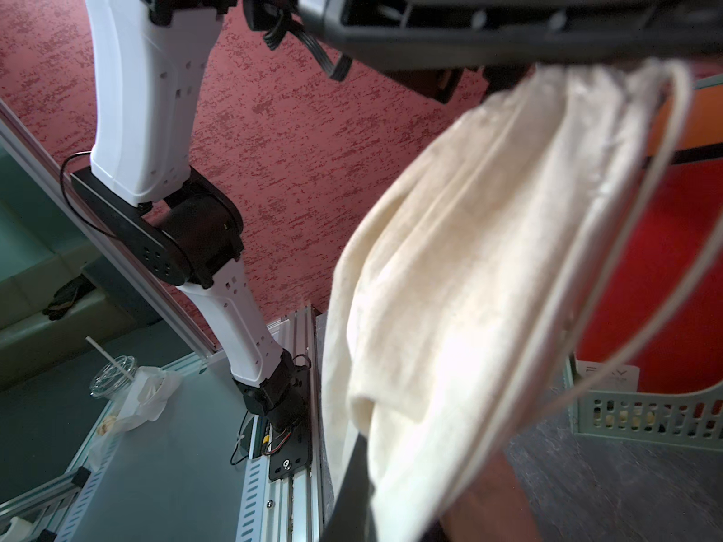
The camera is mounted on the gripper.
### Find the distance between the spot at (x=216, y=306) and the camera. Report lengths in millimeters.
The spot at (x=216, y=306) sits about 362 mm away.

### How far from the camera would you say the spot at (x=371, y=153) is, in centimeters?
I'd estimate 68.6 cm.

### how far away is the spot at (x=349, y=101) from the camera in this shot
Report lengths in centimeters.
I'd estimate 63.3 cm.

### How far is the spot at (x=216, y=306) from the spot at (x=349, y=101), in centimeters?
Around 47.9 cm, point to point.

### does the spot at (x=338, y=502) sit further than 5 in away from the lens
no

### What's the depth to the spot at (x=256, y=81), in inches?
23.3 in from the camera.

